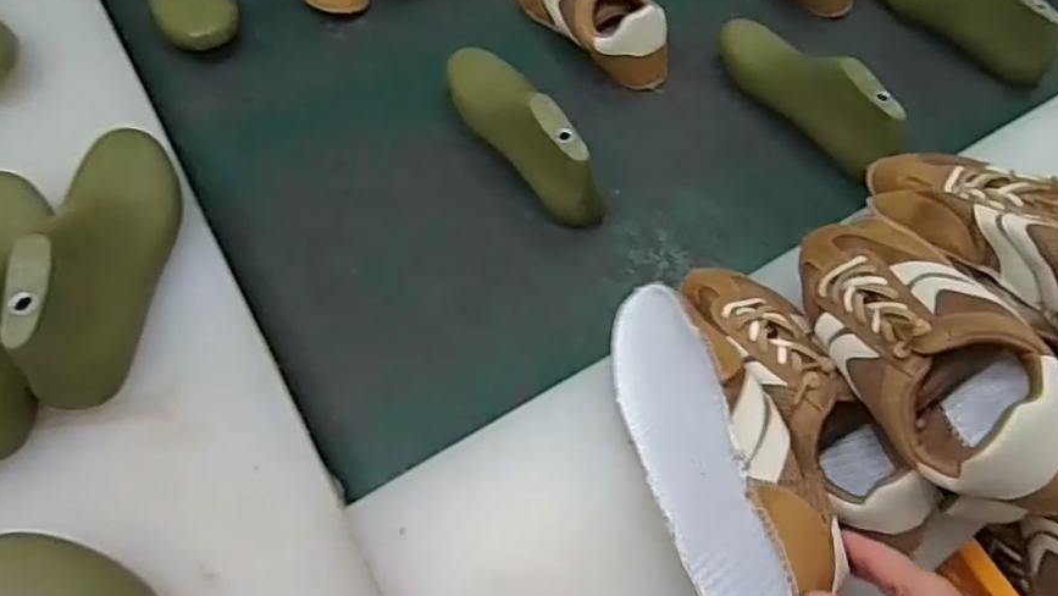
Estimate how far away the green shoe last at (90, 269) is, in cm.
54.6
